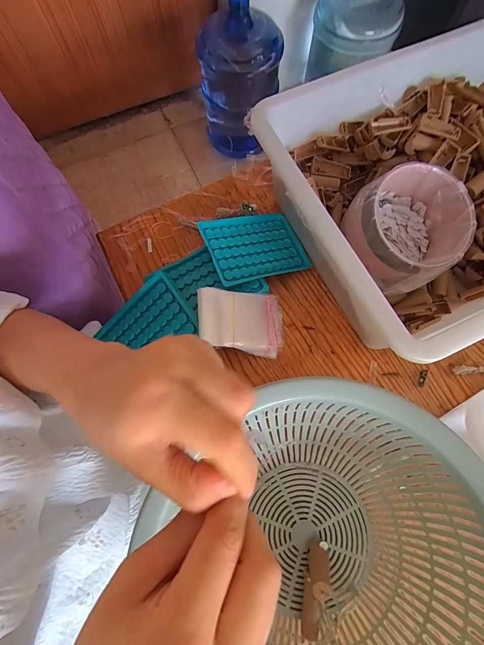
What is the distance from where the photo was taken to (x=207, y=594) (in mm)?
116

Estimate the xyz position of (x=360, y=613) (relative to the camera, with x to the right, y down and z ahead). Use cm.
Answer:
(11.2, 27.6, 29.6)

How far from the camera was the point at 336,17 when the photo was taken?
916 mm

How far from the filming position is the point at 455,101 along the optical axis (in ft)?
1.274

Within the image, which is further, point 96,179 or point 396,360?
point 96,179

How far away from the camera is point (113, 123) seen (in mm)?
1148

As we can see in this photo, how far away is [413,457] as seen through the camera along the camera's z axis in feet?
0.927

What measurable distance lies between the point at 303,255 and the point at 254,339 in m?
0.140

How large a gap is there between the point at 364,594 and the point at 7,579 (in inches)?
11.94

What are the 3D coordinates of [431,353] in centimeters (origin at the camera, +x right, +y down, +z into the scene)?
(15.7, 2.6, 26.0)

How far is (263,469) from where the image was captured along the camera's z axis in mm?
341

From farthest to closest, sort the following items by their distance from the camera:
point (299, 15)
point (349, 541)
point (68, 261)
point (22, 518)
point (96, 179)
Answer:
point (96, 179) > point (299, 15) > point (68, 261) > point (349, 541) > point (22, 518)

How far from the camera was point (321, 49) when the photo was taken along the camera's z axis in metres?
0.936

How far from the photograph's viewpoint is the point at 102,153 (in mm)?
1144

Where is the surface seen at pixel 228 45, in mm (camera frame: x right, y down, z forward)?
(-33, -676, 763)

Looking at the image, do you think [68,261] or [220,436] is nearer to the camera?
[220,436]

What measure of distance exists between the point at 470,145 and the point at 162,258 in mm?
404

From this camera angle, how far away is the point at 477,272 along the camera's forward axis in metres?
0.378

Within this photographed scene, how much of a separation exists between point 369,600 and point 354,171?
478 millimetres

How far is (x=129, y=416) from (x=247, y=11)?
978 millimetres

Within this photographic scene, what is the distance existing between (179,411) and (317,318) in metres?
0.301

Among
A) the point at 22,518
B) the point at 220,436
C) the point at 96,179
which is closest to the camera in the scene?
the point at 220,436

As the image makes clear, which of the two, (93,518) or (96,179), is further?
(96,179)
